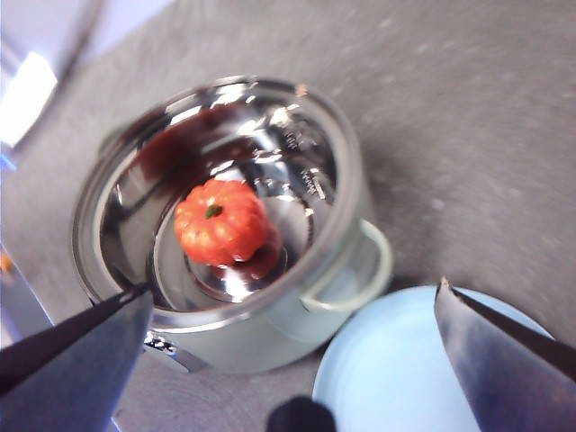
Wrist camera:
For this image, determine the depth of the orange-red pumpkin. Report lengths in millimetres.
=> 329 mm.
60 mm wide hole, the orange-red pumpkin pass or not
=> Nope.
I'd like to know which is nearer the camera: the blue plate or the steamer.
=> The steamer.
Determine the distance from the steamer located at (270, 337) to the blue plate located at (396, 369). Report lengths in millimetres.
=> 121 mm.
